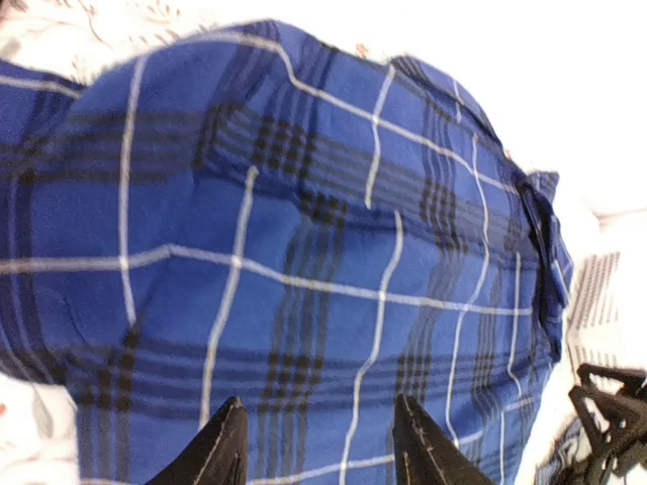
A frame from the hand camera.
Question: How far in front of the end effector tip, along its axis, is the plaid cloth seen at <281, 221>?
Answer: Roughly 11.8 centimetres.

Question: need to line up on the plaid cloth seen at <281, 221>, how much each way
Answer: Left by 2.3 centimetres, up by 1.1 centimetres.

